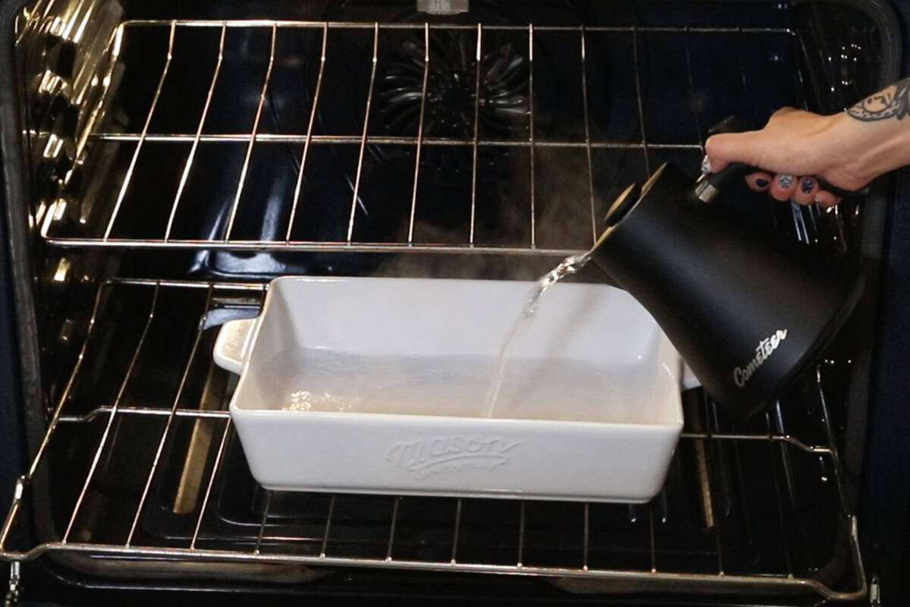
<question>What's the depth to the black electric kettle at <725, 286>?
(A) 0.77 meters (B) 1.11 meters (C) 2.35 meters (D) 1.62 meters</question>
<answer>(B)</answer>
<question>Need to know the nearer one: the kettle handle at <742, 168> or point <371, 303>.
(A) point <371, 303> (B) the kettle handle at <742, 168></question>
<answer>(B)</answer>
<question>distance the black electric kettle at <725, 286> and the metal oven rack at <368, 135>
(A) 0.63 meters (B) 0.29 meters (C) 0.43 meters</question>
<answer>(C)</answer>
